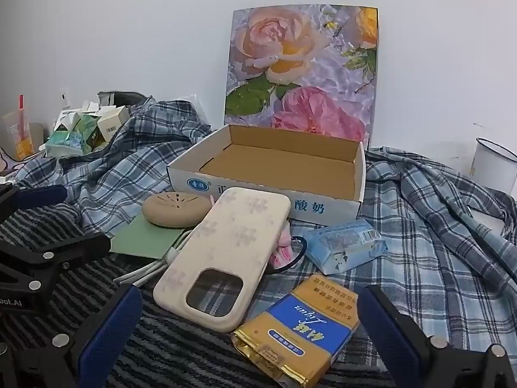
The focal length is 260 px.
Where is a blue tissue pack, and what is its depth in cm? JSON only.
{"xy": [344, 251], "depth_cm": 20.8}
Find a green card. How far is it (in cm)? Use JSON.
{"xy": [143, 242], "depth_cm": 22.4}
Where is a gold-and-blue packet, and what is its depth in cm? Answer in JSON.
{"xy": [299, 334], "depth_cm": 13.8}
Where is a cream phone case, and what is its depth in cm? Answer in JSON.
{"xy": [224, 255], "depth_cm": 20.0}
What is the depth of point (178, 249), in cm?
22.0
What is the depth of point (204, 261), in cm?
19.7
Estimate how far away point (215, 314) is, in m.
0.165
